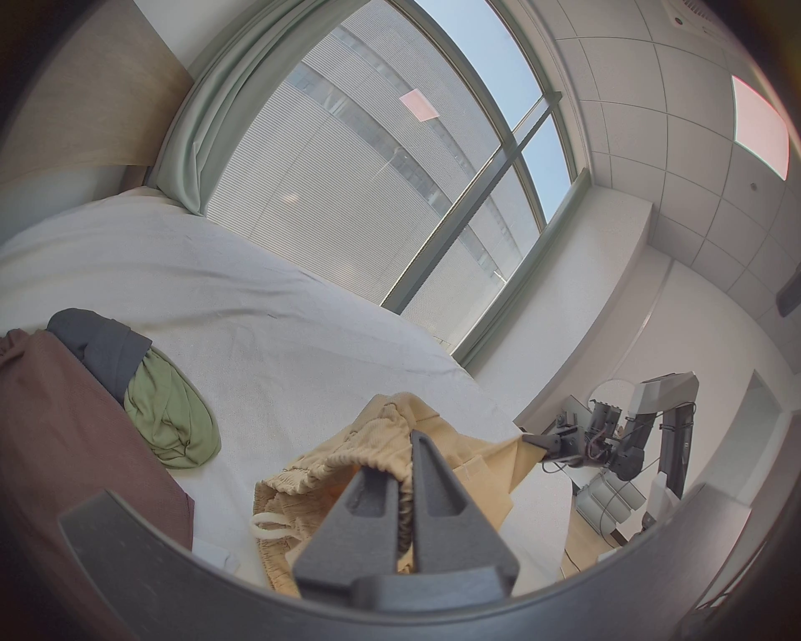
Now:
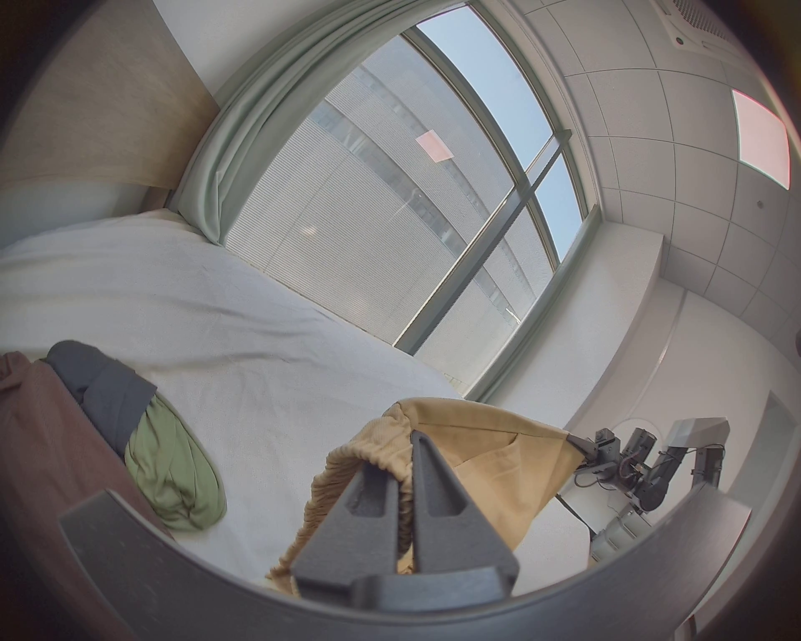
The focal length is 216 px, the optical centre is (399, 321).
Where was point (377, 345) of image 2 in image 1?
[363, 304]
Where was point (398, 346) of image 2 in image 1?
[385, 305]
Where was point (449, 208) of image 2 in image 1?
[433, 167]
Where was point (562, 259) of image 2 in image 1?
[549, 221]
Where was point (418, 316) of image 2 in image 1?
[404, 276]
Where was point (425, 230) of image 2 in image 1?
[408, 190]
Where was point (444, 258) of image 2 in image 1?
[430, 219]
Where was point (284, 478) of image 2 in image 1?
[274, 417]
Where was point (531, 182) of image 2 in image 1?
[518, 141]
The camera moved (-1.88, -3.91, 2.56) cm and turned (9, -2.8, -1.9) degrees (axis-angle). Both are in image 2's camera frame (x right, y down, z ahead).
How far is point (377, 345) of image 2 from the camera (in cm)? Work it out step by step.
Same point in image 1: (363, 304)
Lens distortion: small
With the camera's turn undone = (363, 304) rotated by (-9, 2.8, 1.9) degrees = (374, 337)
Parallax in y = 337 - 345 = -8 px, too small to triangulate
Depth by eye ~ 118.1 cm
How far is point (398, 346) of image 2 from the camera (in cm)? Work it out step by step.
Same point in image 1: (385, 305)
Lens distortion: small
With the camera's turn undone = (385, 305) rotated by (-9, 2.8, 1.9) degrees = (396, 339)
Parallax in y = 339 - 346 = -7 px, too small to triangulate
Depth by eye ~ 158.0 cm
